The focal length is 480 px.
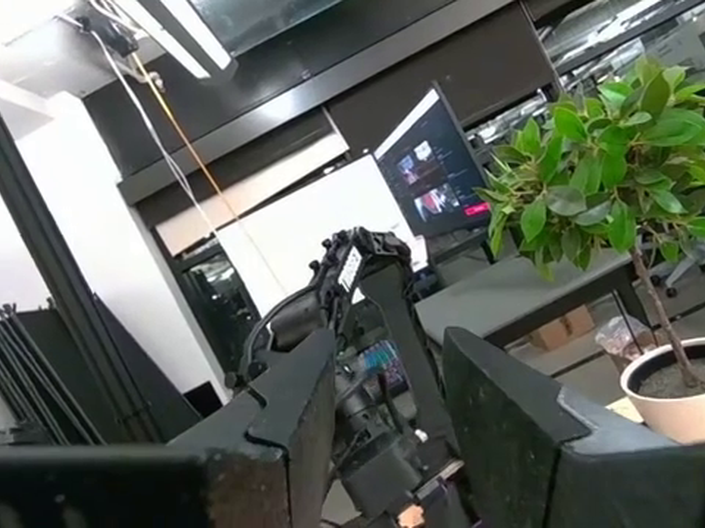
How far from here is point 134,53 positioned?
3197mm

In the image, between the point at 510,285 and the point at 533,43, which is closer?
the point at 510,285

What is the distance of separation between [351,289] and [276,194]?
10.604 ft

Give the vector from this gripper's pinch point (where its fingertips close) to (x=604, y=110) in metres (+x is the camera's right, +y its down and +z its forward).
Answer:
(0.206, -0.150, 0.297)

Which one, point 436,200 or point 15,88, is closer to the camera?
point 436,200

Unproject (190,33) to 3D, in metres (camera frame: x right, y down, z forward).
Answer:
(-0.701, -0.998, 2.030)

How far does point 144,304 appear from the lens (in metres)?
3.50

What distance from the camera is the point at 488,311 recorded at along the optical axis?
3.729 ft

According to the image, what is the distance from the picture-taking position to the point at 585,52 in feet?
11.77

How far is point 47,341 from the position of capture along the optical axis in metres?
2.76

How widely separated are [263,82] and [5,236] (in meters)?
2.06

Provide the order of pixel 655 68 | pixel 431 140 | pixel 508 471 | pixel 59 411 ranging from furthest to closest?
1. pixel 59 411
2. pixel 431 140
3. pixel 655 68
4. pixel 508 471

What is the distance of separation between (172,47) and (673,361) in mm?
2186

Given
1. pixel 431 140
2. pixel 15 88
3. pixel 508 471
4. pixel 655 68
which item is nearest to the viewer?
pixel 508 471

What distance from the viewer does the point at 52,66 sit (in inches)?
121.78

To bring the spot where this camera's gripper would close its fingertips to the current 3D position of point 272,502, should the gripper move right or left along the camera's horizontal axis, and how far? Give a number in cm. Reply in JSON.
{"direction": "left", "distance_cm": 1.8}

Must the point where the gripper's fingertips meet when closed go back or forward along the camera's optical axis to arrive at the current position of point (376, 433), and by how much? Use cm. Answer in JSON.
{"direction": "forward", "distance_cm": 24.7}

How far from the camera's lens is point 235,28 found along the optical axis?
3286 mm

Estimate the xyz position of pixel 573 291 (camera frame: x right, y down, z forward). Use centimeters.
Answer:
(46.8, 5.8, 100.7)

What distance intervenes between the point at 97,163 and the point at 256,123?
120.8 cm

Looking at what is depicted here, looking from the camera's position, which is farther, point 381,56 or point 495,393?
point 381,56

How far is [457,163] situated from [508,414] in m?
1.05

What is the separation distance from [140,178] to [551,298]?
329.4 cm

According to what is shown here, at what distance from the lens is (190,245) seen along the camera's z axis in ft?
11.77

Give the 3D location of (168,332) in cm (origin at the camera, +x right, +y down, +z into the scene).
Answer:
(-137.0, 50.8, 351.1)

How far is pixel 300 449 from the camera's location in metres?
0.06

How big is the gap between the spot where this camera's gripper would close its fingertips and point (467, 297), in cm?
131.4
